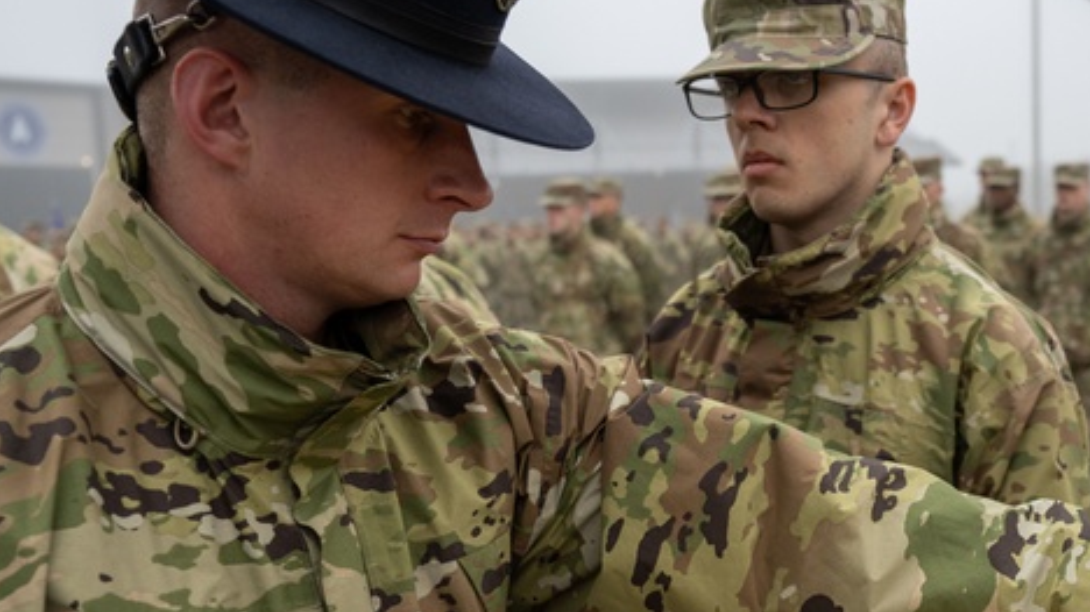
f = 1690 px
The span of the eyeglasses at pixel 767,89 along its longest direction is 0.18 metres.
